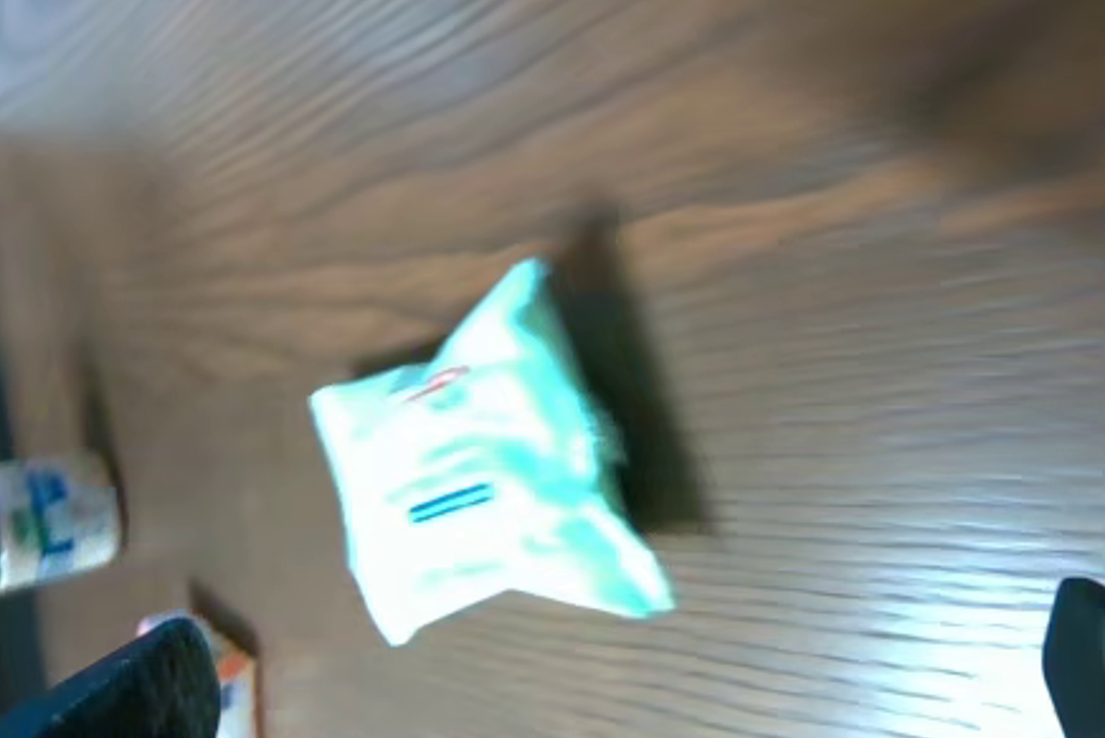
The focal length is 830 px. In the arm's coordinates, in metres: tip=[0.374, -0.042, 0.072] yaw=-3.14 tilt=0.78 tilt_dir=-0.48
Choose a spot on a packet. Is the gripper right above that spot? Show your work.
Packet: at (472, 447)
Spot straight below the gripper: (898, 523)
Gap right in the image ≈ -0.093 m
Gap up in the image ≈ 0.007 m
Image right, in the arm's axes = (cos(yaw), sin(yaw)) = (cos(-3.14), sin(-3.14)) = (-1.000, -0.002)
Image up, in the arm's axes = (-sin(yaw), cos(yaw)) = (0.002, -1.000)
Move = gap right × image right + gap up × image up = -0.093 × (-1.000, -0.002) + 0.007 × (0.002, -1.000) = (0.093, -0.007) m
Goal = tip + move = (0.374, -0.042) + (0.093, -0.007) = (0.467, -0.049) m
Length of the move = √(0.093² + (-0.007)²) = 0.093 m
Lined up (within 0.02 m)? 0.093 ≥ 0.02, so no
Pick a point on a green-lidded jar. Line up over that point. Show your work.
Green-lidded jar: at (16, 518)
Spot straight below the gripper: (898, 523)
Gap right in the image ≈ -0.439 m
Gap up in the image ≈ -0.074 m
Image right, in the arm's axes = (cos(yaw), sin(yaw)) = (cos(-3.14), sin(-3.14)) = (-1.000, -0.002)
Image up, in the arm's axes = (-sin(yaw), cos(yaw)) = (0.002, -1.000)
Move = gap right × image right + gap up × image up = -0.439 × (-1.000, -0.002) + (-0.074) × (0.002, -1.000) = (0.439, 0.075) m
Goal = tip + move = (0.374, -0.042) + (0.439, 0.075) = (0.813, 0.033) m
Length of the move = √(0.439² + 0.075²) = 0.445 m
Lined up already (within 0.02 m)? 0.445 ≥ 0.02, so no
